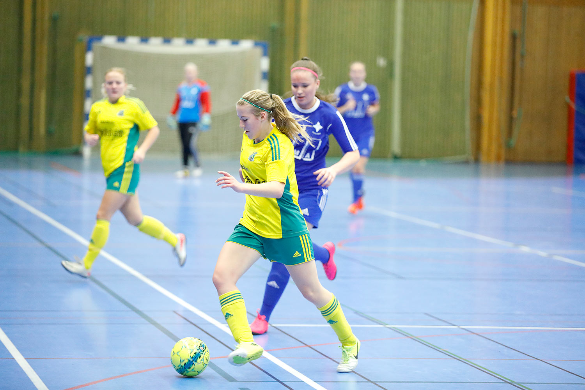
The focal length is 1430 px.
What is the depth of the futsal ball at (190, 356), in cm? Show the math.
Endpoints: (190, 337), (190, 376)
Real size ≈ 20.6 cm
Apparent size = 376 - 337 = 39 px
Depth = focal length · real size / apparent size = 1430 · 20.6 / 39 = 755.3 cm
